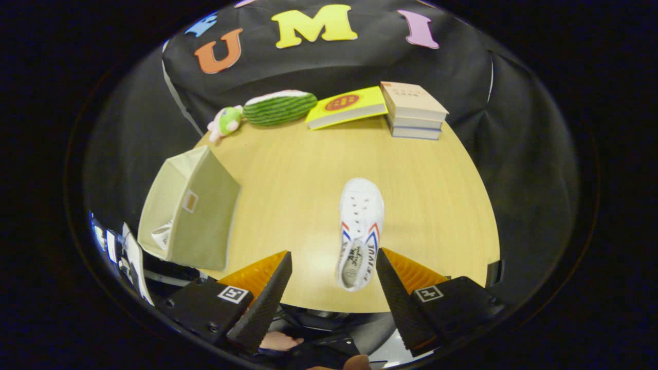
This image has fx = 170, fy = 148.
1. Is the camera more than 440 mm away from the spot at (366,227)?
no
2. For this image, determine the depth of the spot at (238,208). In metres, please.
The camera is 0.392 m from the spot at (238,208).
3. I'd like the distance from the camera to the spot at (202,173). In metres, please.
Roughly 0.270 m.
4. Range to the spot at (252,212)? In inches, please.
Around 15.0 in.
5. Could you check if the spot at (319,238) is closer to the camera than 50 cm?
yes
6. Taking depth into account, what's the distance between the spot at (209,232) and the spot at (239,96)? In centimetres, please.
The distance is about 82.7 cm.
